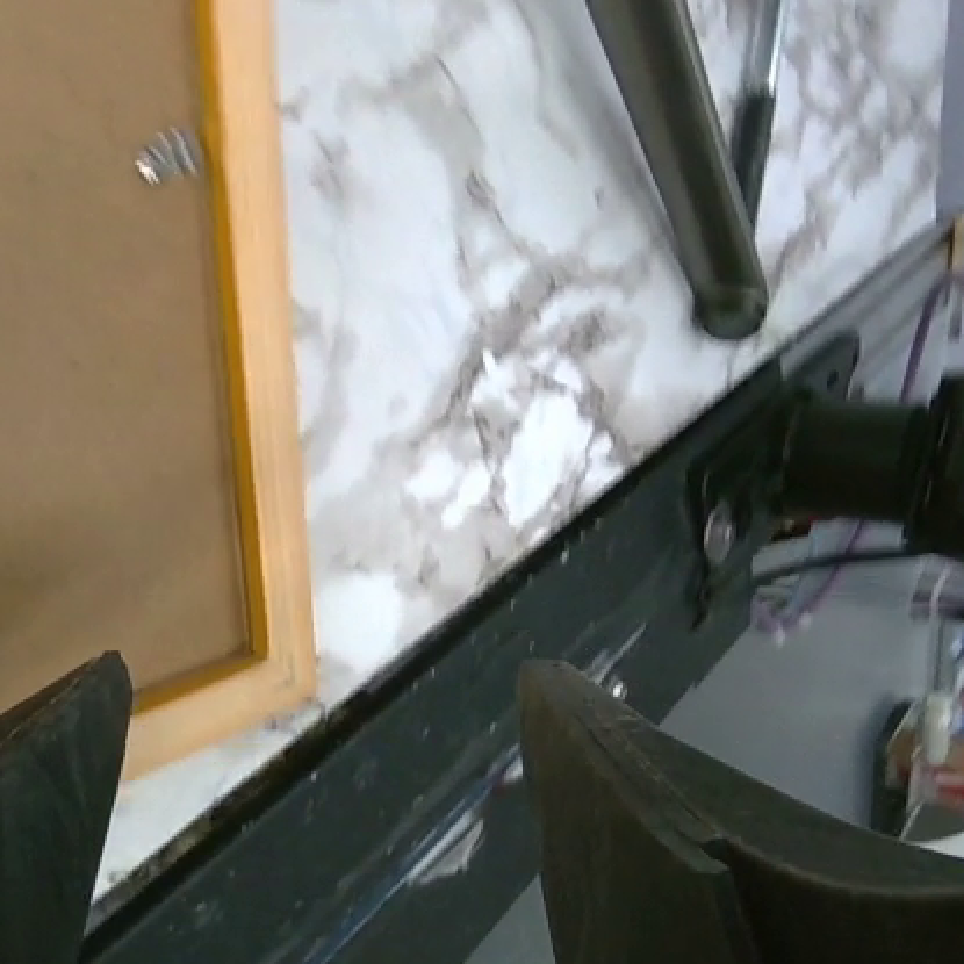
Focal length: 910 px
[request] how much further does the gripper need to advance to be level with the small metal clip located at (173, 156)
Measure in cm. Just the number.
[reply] 10.4
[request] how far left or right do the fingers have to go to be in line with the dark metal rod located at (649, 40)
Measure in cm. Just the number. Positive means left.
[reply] -9.2
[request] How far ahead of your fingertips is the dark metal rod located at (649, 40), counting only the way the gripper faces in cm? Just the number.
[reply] 21.7
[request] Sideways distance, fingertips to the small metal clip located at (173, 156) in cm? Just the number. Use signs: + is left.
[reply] 3.4
